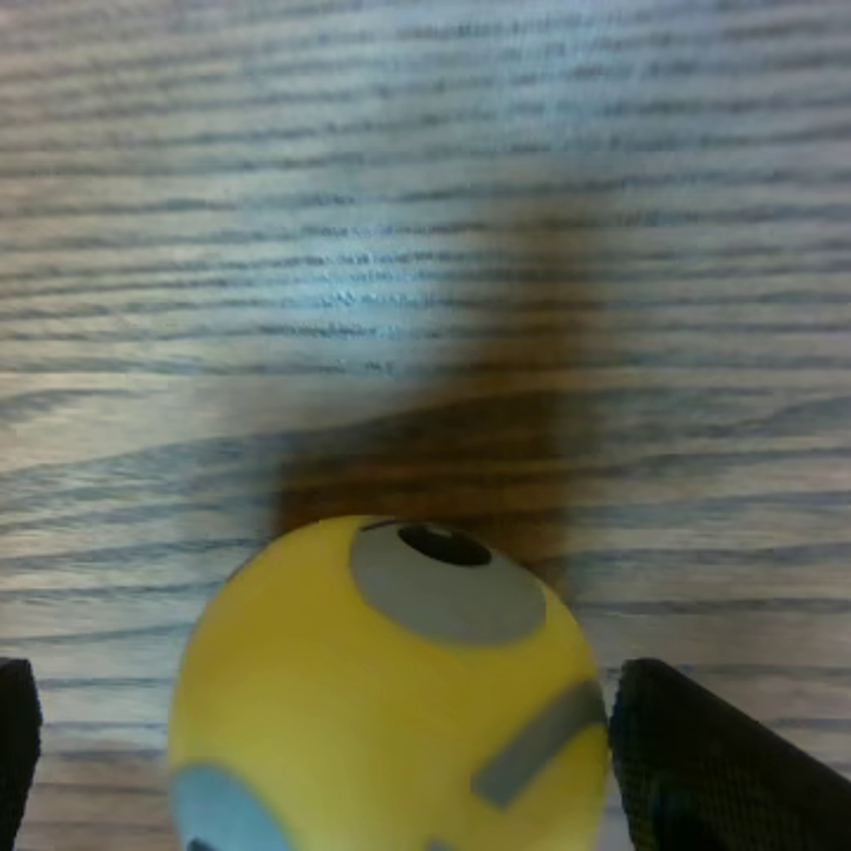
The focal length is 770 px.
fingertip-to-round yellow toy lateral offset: right by 8 mm
